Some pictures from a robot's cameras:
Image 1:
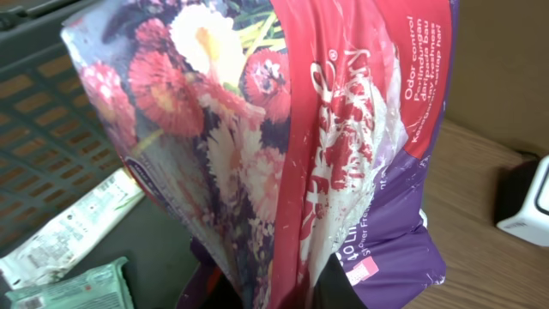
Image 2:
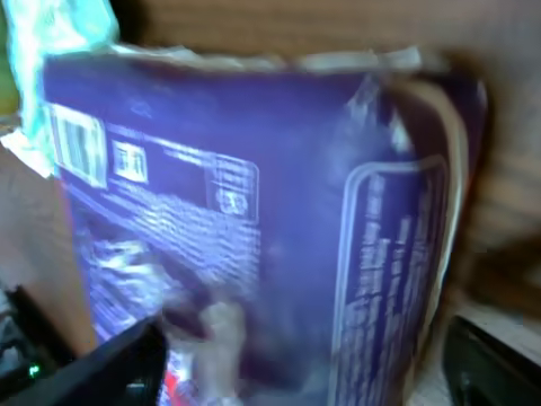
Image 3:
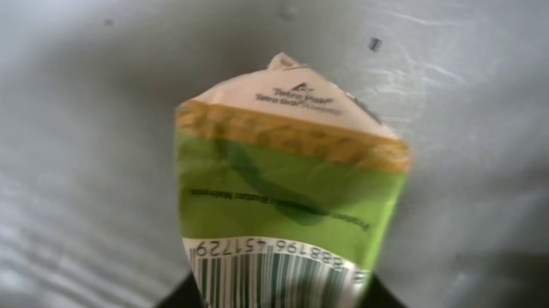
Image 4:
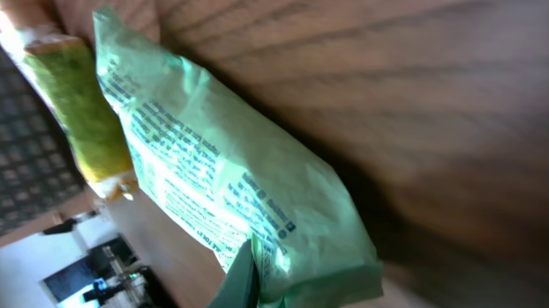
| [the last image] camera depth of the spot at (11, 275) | 290.3 centimetres. |
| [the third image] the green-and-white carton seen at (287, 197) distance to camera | 6.4 centimetres. |
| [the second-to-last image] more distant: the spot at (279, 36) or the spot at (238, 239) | The spot at (279, 36). |
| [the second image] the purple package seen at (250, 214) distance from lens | 7.5 centimetres. |
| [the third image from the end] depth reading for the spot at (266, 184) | 7.0 centimetres. |
